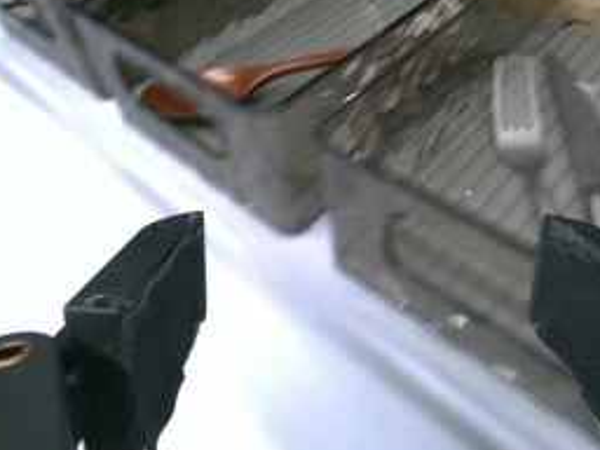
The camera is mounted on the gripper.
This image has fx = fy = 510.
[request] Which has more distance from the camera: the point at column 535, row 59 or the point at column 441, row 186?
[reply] the point at column 535, row 59
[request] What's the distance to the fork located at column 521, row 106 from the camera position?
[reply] 0.276 meters
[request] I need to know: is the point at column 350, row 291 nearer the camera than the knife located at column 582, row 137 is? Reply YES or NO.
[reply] YES
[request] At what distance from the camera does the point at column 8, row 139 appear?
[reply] 0.316 meters
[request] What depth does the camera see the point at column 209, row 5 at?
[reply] 0.338 meters
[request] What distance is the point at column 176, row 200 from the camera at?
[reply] 0.267 meters
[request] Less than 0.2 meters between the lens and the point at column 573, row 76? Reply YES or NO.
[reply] NO
